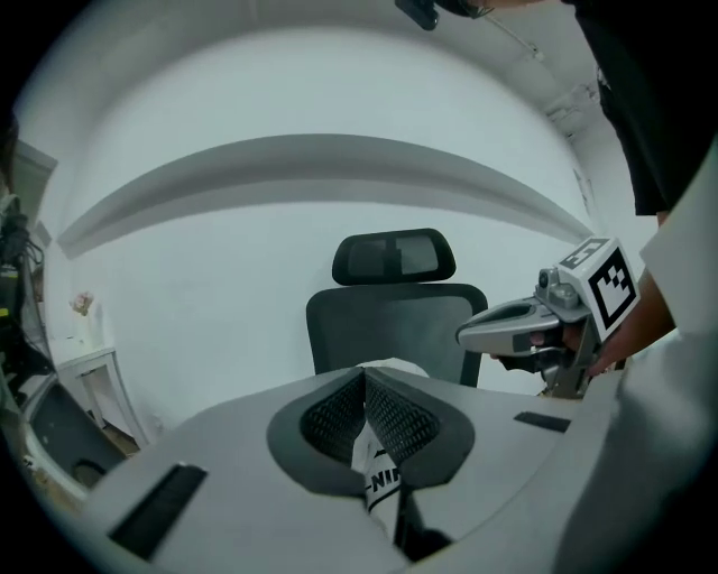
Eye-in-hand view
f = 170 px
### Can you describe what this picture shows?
A fisheye view from a gripper shows its dark textured fingers near a white item with black lettering, with an office chair against a white wall behind and a person holding another gripper on the right.

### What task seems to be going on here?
Someone seems to be using hand-held grippers to handle a white item with black lettering.

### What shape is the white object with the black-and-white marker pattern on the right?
A cube

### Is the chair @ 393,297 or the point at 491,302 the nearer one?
chair @ 393,297

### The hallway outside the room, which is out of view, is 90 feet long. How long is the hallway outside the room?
90 feet

